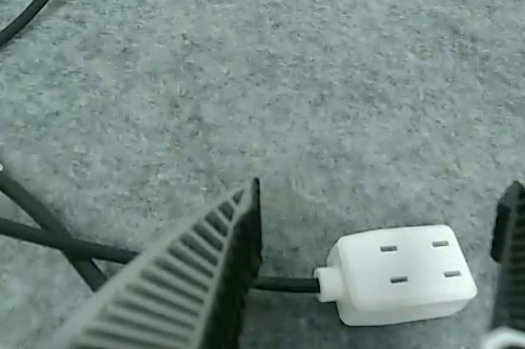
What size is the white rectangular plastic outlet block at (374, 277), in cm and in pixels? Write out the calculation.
Actual span ≈ 5.4 cm
Opposite edges: (320, 285), (467, 265)
Apparent span = √((467 − 320)² + (285 − 265)²) = 148 px
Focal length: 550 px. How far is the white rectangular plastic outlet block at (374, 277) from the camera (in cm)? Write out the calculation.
Distance = focal length × actual span ÷ apparent span = 550 × 5.4 ÷ 148 = 20.1 cm
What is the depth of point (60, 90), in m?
0.226
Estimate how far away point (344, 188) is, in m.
0.233
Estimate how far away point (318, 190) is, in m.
0.228
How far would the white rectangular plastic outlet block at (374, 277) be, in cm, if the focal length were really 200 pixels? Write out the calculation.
Distance = focal length × actual span ÷ apparent span = 200 × 5.4 ÷ 148 = 7.3 cm
